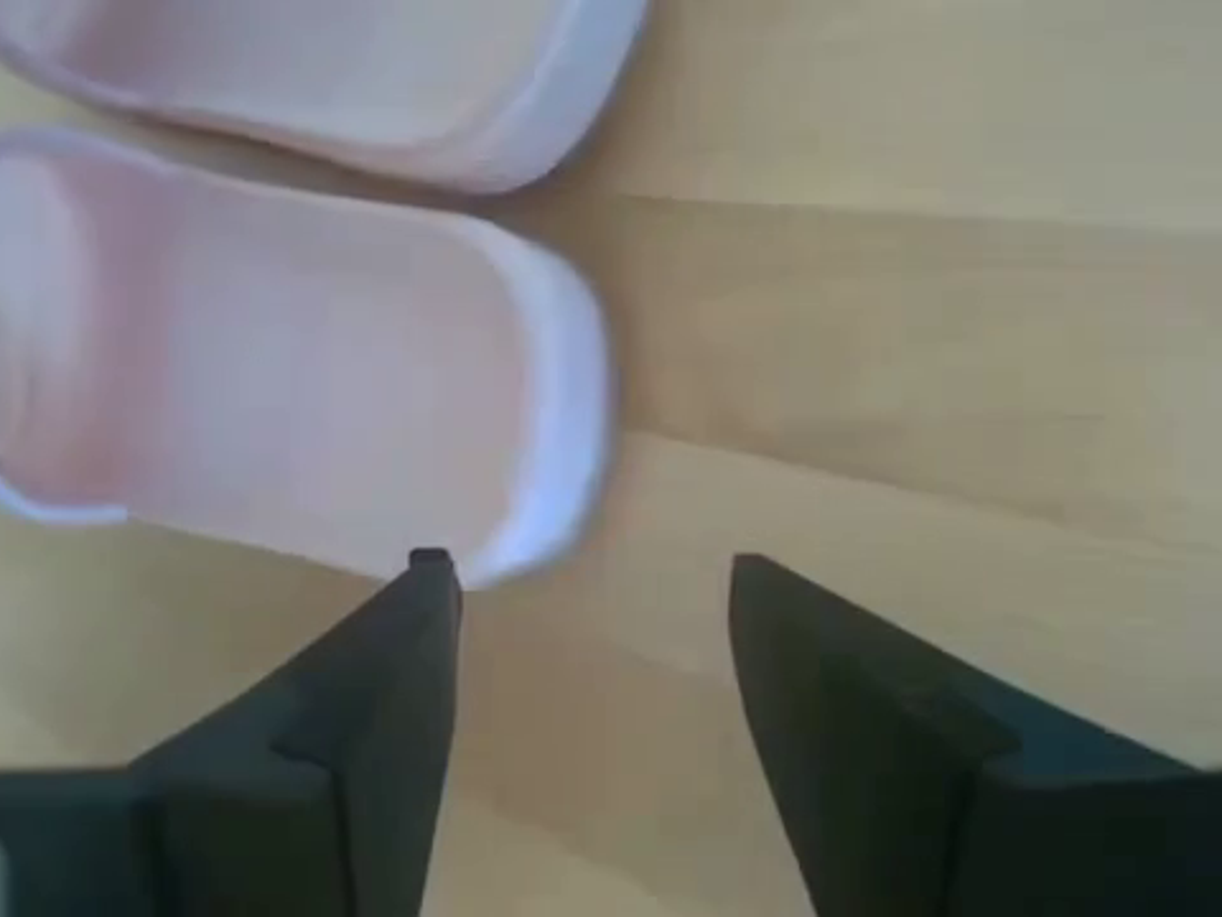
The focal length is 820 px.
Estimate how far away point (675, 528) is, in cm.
16.9
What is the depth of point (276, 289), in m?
0.203
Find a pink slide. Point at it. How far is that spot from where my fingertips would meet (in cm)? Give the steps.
Where the fingertips would meet: at (612, 595), depth ~ 10.9 cm
Pink slide: at (271, 368), depth ~ 20.5 cm
Forward = object depth - fingertip depth = 20.5 - 10.9 = 9.6 cm
Right of the fingertips ~ -7.6 cm
Down from the fingertips ~ -4.1 cm
Straight-line distance = sqrt(forward**2 + right**2 + down**2) = sqrt(9.6**2 + (-7.6)**2 + (-4.1)**2) = 12.9 cm
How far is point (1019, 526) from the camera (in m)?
0.138
